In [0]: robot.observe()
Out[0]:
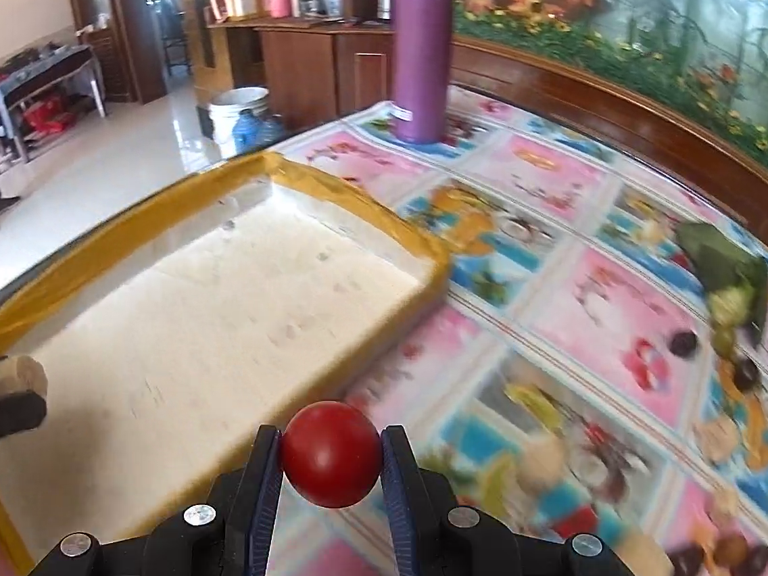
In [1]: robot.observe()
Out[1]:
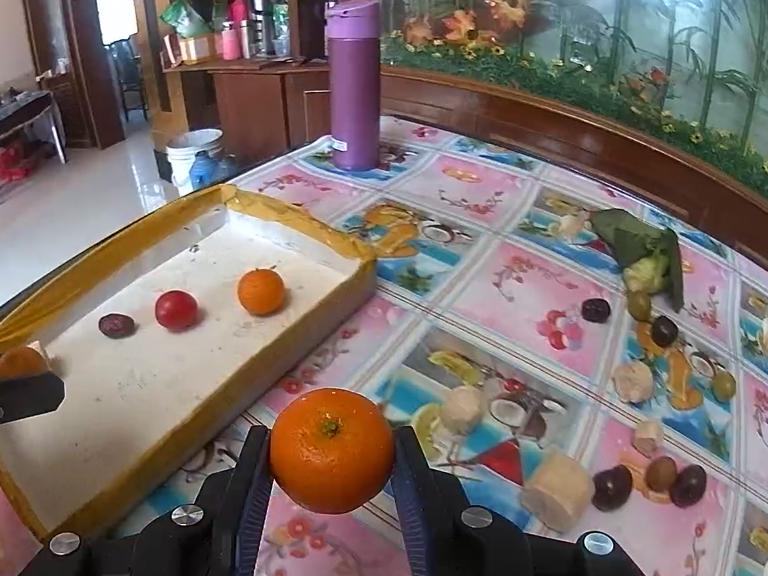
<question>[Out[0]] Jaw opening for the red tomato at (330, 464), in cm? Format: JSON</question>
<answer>{"value_cm": 3.0}</answer>
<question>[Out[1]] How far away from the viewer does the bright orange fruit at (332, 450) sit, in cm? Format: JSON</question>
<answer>{"value_cm": 10.1}</answer>
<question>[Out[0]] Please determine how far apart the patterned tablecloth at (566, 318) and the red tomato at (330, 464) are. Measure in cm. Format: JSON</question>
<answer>{"value_cm": 22.1}</answer>
